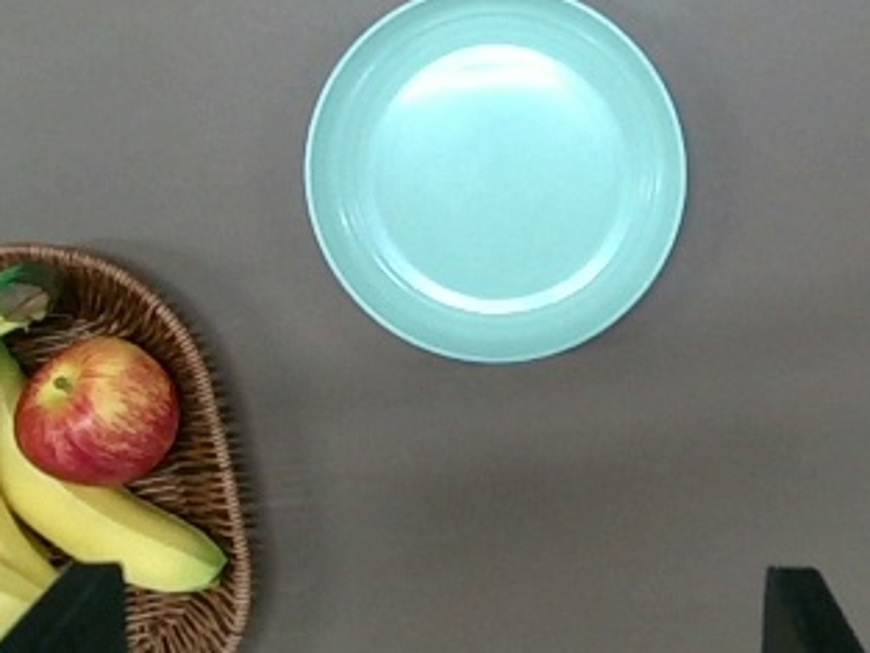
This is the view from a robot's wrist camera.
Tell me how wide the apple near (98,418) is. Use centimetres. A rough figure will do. Roughly 7 centimetres.
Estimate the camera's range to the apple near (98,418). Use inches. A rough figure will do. Roughly 21 inches.
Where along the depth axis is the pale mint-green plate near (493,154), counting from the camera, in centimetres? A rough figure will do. Roughly 58 centimetres.
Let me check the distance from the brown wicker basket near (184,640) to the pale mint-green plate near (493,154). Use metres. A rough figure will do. Roughly 0.32 metres.
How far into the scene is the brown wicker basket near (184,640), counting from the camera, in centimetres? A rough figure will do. Roughly 59 centimetres.
